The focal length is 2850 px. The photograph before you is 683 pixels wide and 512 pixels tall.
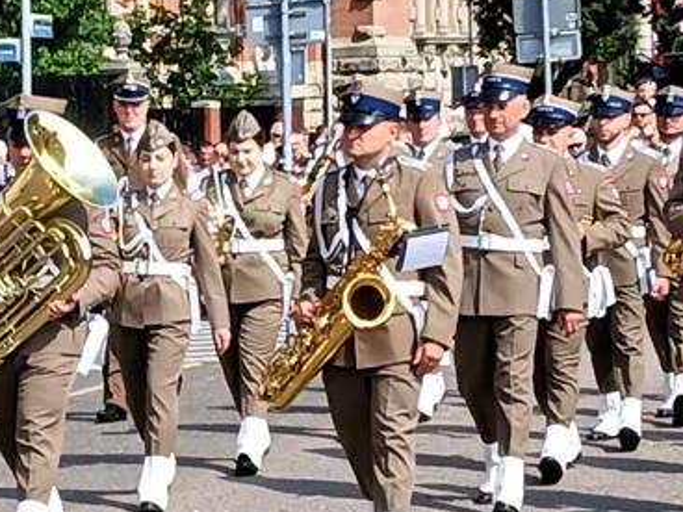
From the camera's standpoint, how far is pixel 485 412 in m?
13.3

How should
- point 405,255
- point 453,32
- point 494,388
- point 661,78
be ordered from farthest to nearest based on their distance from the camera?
point 453,32 → point 661,78 → point 494,388 → point 405,255

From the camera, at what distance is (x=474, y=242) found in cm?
1336

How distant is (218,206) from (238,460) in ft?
5.89

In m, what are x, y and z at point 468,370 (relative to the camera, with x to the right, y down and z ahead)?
(0.59, 0.53, 13.29)

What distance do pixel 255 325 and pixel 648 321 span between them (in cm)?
300

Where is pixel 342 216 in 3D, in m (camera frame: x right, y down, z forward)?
(0.00, -0.16, 11.46)

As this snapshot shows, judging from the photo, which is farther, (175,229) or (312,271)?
(175,229)

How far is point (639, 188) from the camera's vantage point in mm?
16630

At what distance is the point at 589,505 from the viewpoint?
13.4 meters

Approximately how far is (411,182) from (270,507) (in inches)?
105

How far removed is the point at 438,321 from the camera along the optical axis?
11211mm

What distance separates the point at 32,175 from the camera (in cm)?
1120

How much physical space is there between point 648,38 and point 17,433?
222ft

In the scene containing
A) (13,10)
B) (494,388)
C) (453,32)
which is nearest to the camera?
(494,388)

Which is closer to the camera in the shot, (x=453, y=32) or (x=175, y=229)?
(x=175, y=229)

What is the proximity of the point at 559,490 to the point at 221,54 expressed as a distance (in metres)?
35.9

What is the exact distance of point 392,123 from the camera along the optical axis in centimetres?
1135

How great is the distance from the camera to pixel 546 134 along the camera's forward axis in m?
14.6

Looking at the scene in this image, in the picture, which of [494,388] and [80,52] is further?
[80,52]

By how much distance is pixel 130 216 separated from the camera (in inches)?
554

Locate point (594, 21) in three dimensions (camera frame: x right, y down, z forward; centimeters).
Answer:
(456, -422, 5129)

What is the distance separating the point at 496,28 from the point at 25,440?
139ft
